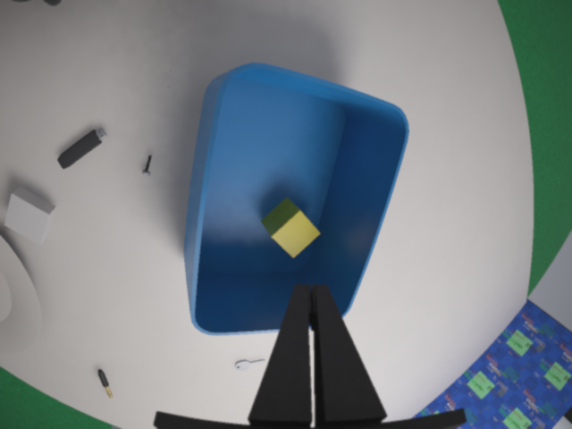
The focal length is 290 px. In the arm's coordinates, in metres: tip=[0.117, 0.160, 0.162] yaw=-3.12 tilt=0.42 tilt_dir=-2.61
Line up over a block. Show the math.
Block: at (290, 227)
Where the gripper would land: (242, 192)
Gap right in the image ~ 0.032 m
Gap up in the image ~ -0.024 m
Image right, in the arm's axes = (cos(yaw), sin(yaw)) = (cos(-3.12), sin(-3.12)) = (-1.000, -0.022)
Image up, in the arm's axes = (-sin(yaw), cos(yaw)) = (0.022, -1.000)
Move = gap right * image right + gap up * image up = 0.032 * (-1.000, -0.022) + (-0.024) * (0.022, -1.000) = (-0.033, 0.023) m
Goal = tip + move = (0.117, 0.160) + (-0.033, 0.023) = (0.084, 0.183) m
Length of the move = sqrt((-0.033)**2 + 0.023**2) = 0.040 m
Lined up before the move (within 0.02 m)? 0.040 >= 0.02, so no
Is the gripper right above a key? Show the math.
Key: at (247, 364)
Where the gripper would land: (242, 192)
Gap right in the image ~ -0.009 m
Gap up in the image ~ -0.234 m
Image right, in the arm's axes = (cos(yaw), sin(yaw)) = (cos(-3.12), sin(-3.12)) = (-1.000, -0.022)
Image up, in the arm's axes = (-sin(yaw), cos(yaw)) = (0.022, -1.000)
Move = gap right * image right + gap up * image up = -0.009 * (-1.000, -0.022) + (-0.234) * (0.022, -1.000) = (0.004, 0.234) m
Goal = tip + move = (0.117, 0.160) + (0.004, 0.234) = (0.121, 0.394) m
Length of the move = sqrt(0.004**2 + 0.234**2) = 0.234 m
Lined up (within 0.02 m)? 0.234 >= 0.02, so no
